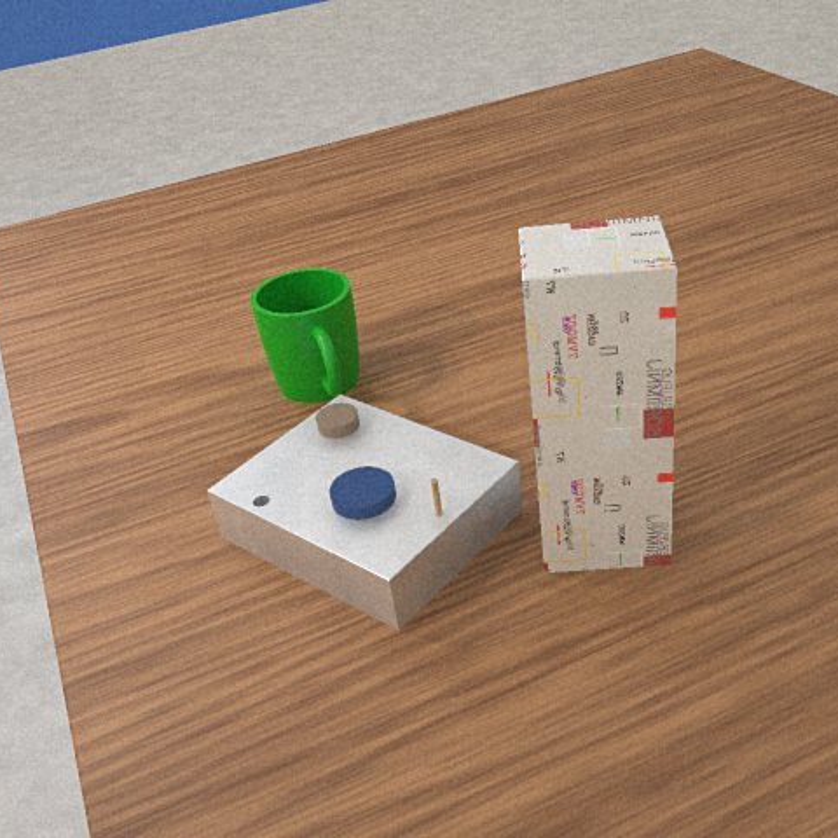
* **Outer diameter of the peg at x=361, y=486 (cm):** 4.1 cm
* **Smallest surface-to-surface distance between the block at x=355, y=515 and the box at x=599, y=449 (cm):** 1.1 cm
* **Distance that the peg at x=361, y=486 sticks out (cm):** 1.0 cm
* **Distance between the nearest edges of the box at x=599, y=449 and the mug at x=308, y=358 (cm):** 18.1 cm
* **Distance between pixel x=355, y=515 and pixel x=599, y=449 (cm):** 15.7 cm
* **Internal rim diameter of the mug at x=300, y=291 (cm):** 6.9 cm
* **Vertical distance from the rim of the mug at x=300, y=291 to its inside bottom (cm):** 8.0 cm
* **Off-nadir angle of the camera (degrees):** 55 deg
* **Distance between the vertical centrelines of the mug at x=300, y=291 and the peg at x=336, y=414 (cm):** 13.3 cm
